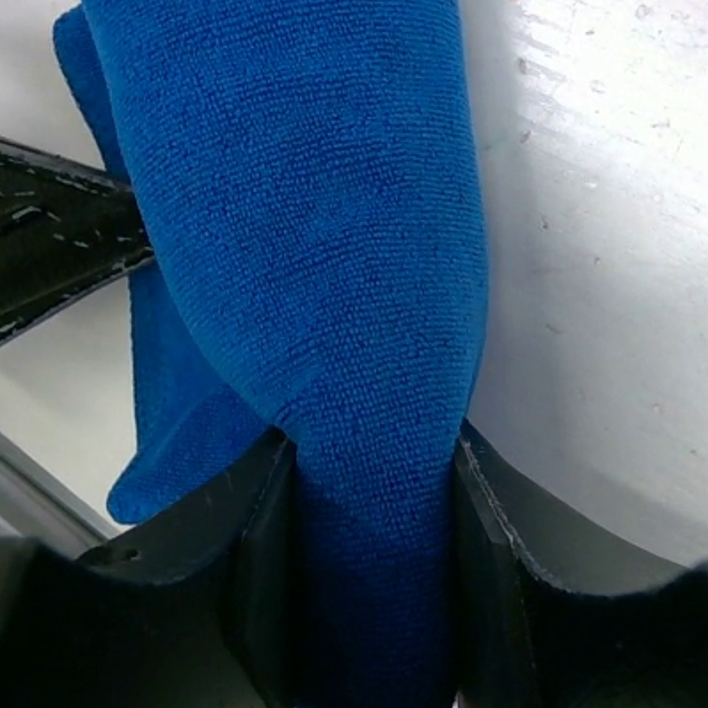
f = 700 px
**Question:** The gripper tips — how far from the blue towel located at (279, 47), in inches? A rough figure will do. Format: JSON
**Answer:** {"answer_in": 3}

